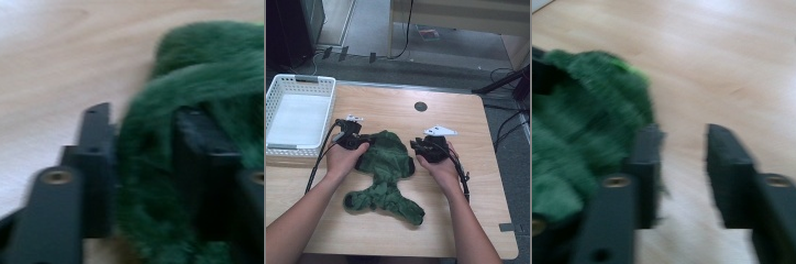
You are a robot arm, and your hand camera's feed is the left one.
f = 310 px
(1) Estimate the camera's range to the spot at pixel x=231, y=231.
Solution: 7.7 cm or so.
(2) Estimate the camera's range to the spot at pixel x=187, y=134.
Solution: 8.5 cm or so.
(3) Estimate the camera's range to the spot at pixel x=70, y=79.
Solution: 13.5 cm or so.
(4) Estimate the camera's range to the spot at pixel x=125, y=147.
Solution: 9.6 cm or so.
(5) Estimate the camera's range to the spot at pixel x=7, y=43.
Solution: 13.2 cm or so.
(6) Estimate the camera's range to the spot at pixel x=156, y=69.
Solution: 12.8 cm or so.
